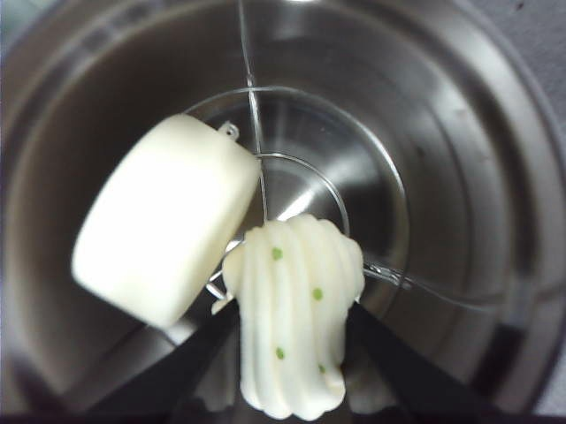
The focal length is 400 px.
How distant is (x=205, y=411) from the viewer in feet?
0.275

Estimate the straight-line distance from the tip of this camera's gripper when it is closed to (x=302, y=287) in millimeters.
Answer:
24

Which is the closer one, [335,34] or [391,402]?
[391,402]

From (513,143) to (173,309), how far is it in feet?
0.342

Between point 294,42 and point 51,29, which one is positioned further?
point 294,42

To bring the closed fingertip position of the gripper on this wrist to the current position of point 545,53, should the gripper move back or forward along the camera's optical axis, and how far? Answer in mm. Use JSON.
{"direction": "forward", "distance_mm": 117}

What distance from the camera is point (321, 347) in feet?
0.330

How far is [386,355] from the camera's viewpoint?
0.084m

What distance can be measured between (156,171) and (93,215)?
0.020 m

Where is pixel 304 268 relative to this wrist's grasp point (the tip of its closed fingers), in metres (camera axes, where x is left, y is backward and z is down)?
(-0.003, 0.019, -0.014)

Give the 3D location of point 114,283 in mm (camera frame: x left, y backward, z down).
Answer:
(48, -109, 20)

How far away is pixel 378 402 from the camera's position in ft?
0.273

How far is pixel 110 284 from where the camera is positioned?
0.359 ft

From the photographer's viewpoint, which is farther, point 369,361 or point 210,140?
point 210,140

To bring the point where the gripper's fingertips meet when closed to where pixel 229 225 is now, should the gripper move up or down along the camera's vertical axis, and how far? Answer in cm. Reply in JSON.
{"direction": "up", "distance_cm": 2.5}

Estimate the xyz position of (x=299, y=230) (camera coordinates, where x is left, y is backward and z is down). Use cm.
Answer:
(-0.3, -11.2, 0.5)

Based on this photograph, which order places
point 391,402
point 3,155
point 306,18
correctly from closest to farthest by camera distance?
1. point 391,402
2. point 3,155
3. point 306,18

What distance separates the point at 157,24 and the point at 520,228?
0.379 ft

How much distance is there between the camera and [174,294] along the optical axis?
0.112 m

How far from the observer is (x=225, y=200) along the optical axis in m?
0.112

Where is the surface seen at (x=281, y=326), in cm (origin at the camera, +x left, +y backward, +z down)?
(0.2, -9.9, 2.9)

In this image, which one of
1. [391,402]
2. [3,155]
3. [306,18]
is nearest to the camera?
[391,402]

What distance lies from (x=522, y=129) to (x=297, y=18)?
72mm

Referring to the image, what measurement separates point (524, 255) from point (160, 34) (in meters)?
0.119

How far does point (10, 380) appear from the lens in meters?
0.100

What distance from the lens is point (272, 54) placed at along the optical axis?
0.135 meters

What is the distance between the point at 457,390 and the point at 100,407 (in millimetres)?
63
